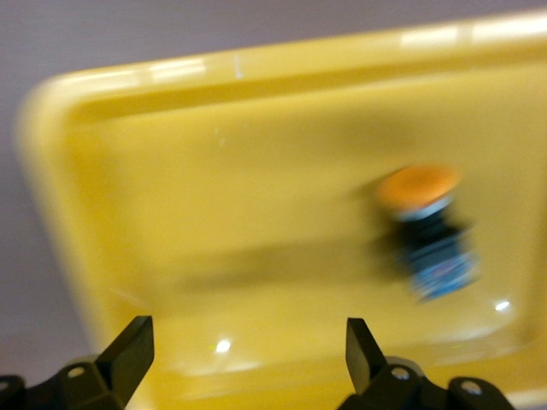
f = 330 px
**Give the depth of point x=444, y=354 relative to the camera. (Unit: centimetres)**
About 25.7 centimetres

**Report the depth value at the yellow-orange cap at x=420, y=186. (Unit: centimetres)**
About 18.9 centimetres

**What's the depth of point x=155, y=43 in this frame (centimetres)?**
About 17.4 centimetres

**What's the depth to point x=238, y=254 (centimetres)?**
About 21.6 centimetres

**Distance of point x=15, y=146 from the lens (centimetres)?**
About 18.7 centimetres

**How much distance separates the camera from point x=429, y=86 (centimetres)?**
About 18.9 centimetres

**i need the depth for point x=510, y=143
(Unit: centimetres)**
About 20.4 centimetres

